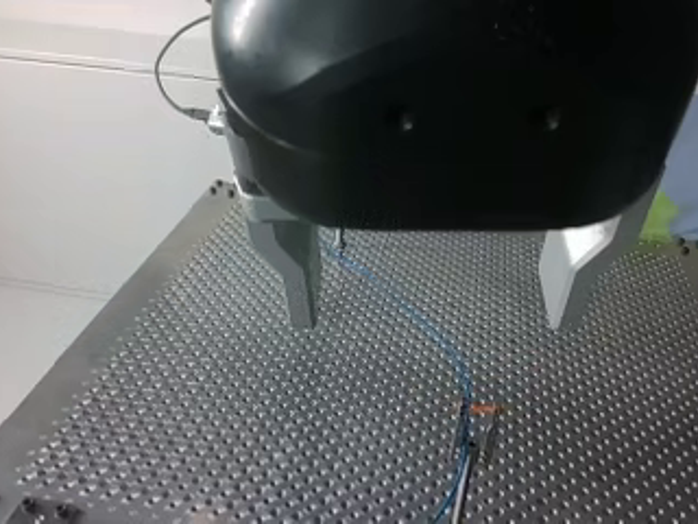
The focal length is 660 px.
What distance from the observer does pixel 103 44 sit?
1689mm

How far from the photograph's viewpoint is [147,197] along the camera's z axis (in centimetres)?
178.3

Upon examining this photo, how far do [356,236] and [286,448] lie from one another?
43.3cm

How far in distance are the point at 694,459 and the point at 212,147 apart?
4.313 ft

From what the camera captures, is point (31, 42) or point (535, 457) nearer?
point (535, 457)

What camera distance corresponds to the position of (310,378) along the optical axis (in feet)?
2.440

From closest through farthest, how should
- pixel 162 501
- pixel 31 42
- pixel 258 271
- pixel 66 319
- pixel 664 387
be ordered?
pixel 162 501 < pixel 664 387 < pixel 258 271 < pixel 31 42 < pixel 66 319

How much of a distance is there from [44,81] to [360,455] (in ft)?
4.571

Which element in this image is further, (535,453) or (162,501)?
(535,453)

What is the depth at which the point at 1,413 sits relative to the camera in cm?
161.7

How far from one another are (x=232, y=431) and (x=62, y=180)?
4.424ft

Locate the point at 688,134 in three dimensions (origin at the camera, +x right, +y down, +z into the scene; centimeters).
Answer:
(66.2, -24.9, 127.3)

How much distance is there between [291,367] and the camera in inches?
29.90

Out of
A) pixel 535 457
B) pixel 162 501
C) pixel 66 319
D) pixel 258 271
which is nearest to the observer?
pixel 162 501

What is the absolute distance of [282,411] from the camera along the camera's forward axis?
700mm

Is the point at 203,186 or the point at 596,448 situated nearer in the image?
the point at 596,448

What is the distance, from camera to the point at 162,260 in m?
0.942

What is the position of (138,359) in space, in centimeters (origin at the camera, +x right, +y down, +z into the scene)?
(-23.8, 11.0, 76.3)

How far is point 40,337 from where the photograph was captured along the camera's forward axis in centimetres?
185.3

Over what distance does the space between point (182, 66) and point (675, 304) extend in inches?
47.59

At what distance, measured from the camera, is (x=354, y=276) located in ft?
3.046

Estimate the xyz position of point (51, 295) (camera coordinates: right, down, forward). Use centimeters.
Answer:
(-87.9, 10.1, 201.8)

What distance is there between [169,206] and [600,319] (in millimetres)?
1249
